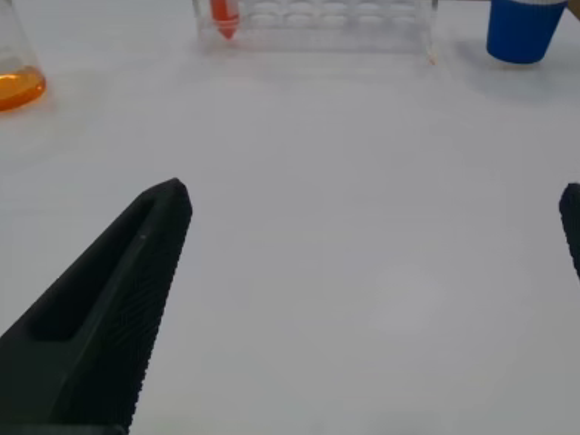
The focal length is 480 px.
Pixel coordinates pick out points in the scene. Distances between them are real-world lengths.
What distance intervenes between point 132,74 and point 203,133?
13.5 cm

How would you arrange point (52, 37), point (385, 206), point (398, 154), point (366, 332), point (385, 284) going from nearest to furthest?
point (366, 332) < point (385, 284) < point (385, 206) < point (398, 154) < point (52, 37)

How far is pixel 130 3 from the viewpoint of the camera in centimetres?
62.7

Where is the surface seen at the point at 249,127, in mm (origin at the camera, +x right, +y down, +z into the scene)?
(-33, -75, 409)

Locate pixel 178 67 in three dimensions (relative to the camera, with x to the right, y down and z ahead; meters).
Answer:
(-0.110, -0.151, 0.497)

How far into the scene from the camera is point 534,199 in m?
0.326

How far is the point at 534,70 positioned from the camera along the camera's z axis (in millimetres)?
459

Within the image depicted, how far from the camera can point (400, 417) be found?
224mm

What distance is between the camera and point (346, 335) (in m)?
0.259

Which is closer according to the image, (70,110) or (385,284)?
(385,284)

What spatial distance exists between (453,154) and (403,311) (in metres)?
0.159

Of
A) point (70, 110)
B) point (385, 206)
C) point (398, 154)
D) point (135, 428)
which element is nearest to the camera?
point (135, 428)

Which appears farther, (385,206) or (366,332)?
(385,206)

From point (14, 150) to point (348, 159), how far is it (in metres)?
0.265

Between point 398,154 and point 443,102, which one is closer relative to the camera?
point 398,154

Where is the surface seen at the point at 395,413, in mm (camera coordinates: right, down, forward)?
(51, 94, 226)

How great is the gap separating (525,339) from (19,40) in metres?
0.453

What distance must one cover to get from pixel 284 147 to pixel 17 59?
0.793 feet

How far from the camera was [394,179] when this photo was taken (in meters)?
0.350

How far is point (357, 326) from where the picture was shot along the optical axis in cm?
26.2

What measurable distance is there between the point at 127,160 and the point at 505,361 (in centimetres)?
30.1

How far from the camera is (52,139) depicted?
411 mm

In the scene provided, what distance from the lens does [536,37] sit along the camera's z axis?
1.419ft
